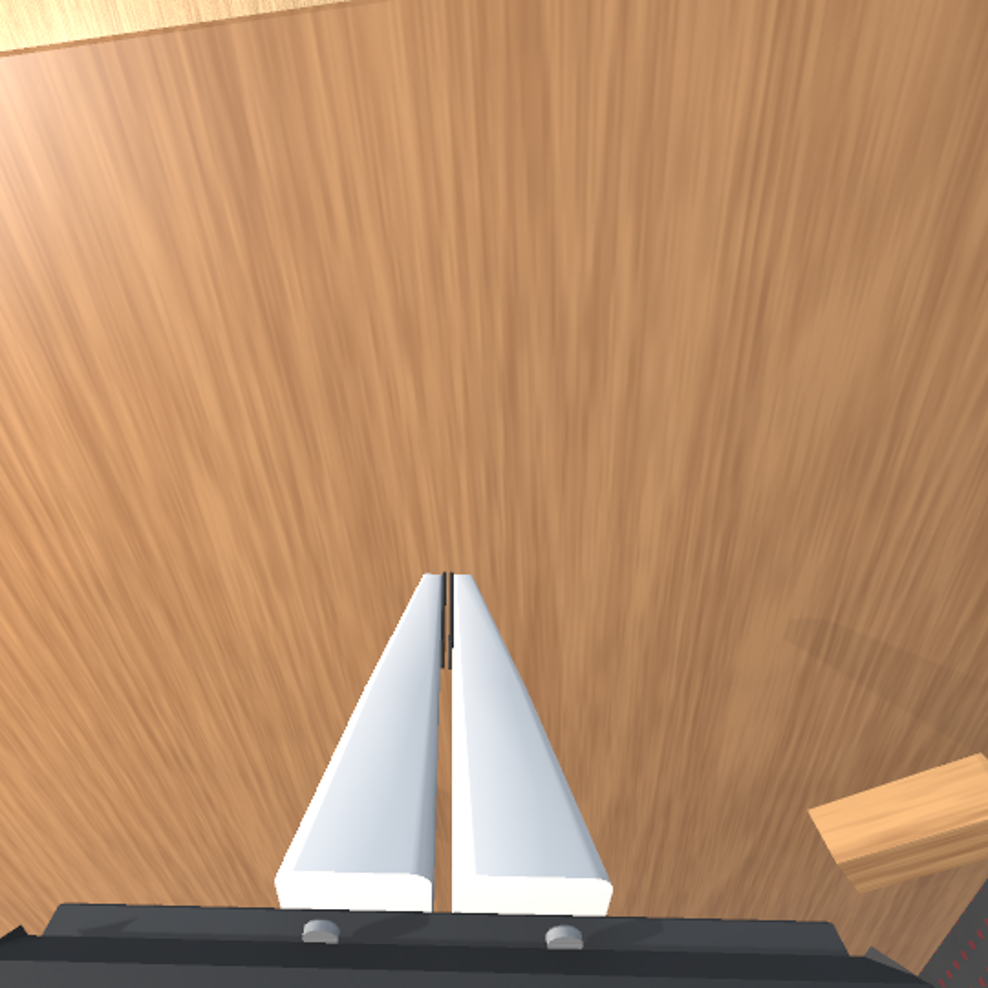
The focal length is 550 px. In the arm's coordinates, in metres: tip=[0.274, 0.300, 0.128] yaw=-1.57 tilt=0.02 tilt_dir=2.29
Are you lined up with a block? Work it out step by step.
Block: pixel (926, 824)
Going straight down, the gripper lands at: (453, 456)
Error right in the picture ≈ 0.280 m
Error up in the picture ≈ -0.215 m
Picture right, in the arm's axes = (cos(yaw), sin(yaw)) = (cos(-1.57), sin(-1.57)) = (0.001, -1.000)
Picture up, in the arm's axes = (-sin(yaw), cos(yaw)) = (1.000, 0.001)
Move = error right × picture right + error up × picture up = 0.280 × (0.001, -1.000) + (-0.215) × (1.000, 0.001) = (-0.215, -0.280) m
New position = tip + move = (0.274, 0.300) + (-0.215, -0.280) = (0.059, 0.020) m
Length of the move = √((-0.215)² + (-0.280)²) = 0.353 m
Lined up (within 0.02 m)? 0.353 ≥ 0.02, so no
